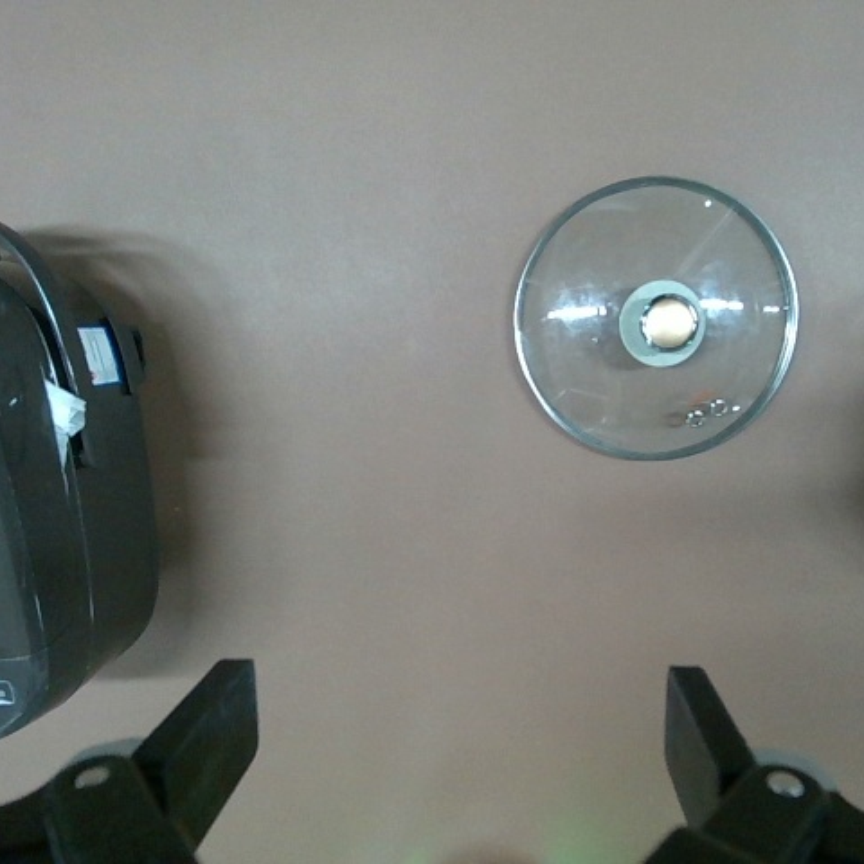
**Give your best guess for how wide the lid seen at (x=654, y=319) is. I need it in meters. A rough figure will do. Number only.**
0.24

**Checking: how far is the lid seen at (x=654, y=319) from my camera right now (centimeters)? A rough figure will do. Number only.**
55

